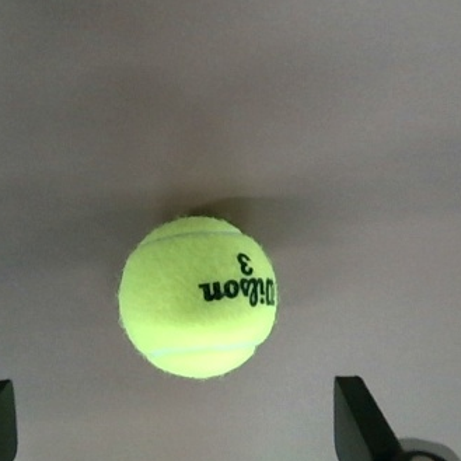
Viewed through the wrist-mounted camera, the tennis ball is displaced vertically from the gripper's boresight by 1.7 cm up.
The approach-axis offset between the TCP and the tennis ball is 3.6 cm.
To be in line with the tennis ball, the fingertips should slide 0.6 cm to the right.
